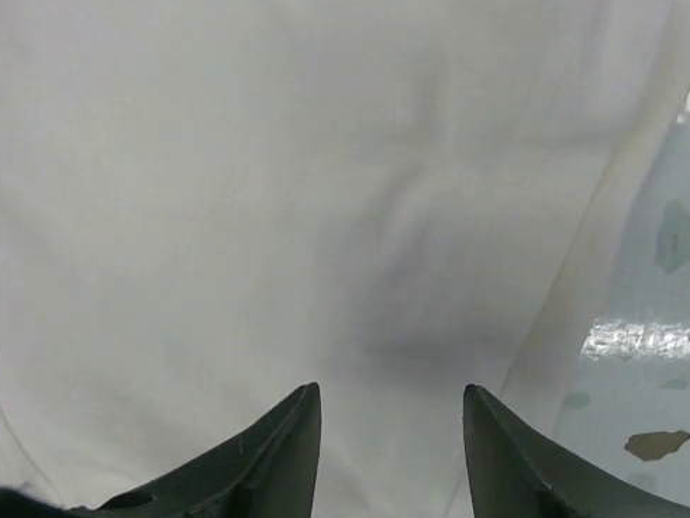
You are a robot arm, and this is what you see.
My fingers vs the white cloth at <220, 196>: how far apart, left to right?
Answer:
left by 53 millimeters
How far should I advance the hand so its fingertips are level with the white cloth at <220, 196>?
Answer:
60 millimeters
